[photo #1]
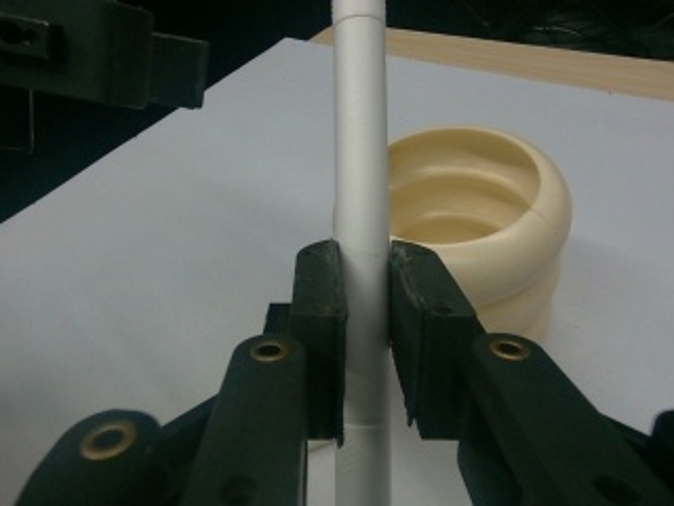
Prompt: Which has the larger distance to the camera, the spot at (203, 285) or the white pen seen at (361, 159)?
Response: spot at (203, 285)

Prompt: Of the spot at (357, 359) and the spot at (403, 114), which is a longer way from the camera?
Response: spot at (403, 114)

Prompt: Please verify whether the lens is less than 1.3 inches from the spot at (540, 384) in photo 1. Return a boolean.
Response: false

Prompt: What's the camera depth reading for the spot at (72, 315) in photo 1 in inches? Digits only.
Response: 12.8

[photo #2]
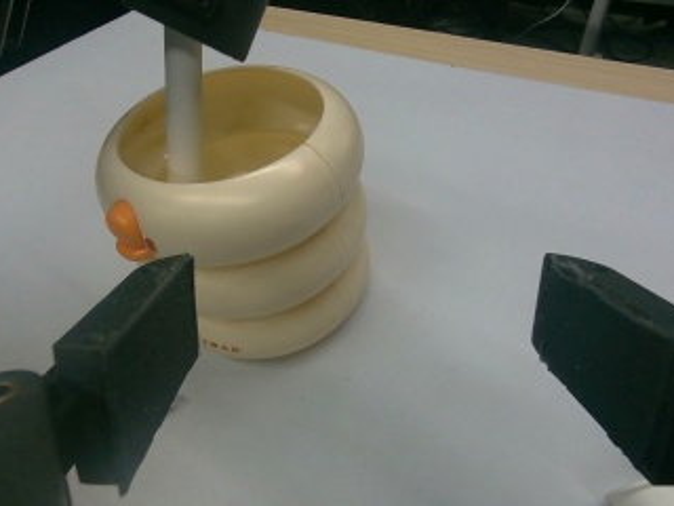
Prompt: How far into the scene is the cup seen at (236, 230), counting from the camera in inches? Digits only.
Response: 5.6

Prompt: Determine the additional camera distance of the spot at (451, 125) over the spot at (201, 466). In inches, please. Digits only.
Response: 5.4

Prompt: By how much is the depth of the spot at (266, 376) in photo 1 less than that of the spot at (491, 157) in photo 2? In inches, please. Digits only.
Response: 9.0

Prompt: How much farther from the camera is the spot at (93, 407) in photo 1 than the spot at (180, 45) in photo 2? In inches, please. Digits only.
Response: 4.5

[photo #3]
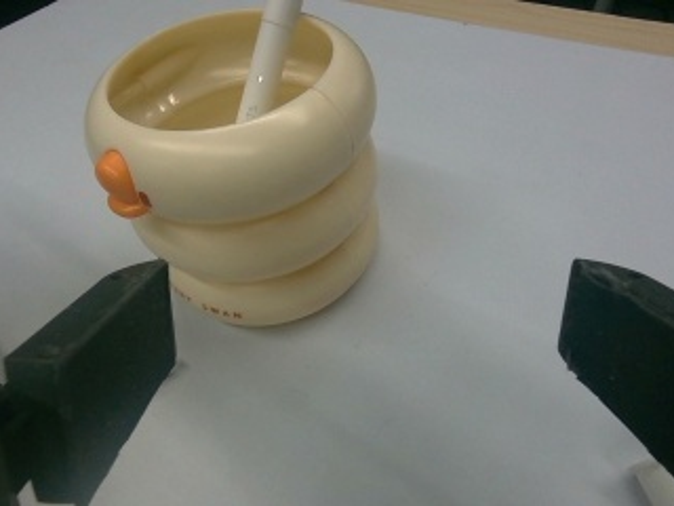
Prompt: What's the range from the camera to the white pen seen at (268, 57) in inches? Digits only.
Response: 6.5

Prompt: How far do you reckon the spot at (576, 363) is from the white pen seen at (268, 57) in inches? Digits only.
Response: 5.4

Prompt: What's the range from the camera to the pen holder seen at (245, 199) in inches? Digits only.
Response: 5.3

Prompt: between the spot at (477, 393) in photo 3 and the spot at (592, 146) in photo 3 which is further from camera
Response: spot at (592, 146) in photo 3

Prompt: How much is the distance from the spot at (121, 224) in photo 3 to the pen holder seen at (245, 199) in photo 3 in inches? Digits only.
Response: 5.6

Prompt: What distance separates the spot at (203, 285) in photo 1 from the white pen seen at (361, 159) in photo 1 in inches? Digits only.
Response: 10.0

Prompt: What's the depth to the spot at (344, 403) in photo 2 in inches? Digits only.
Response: 7.4

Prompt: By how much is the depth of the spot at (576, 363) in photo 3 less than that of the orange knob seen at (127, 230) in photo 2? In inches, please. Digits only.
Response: 2.2

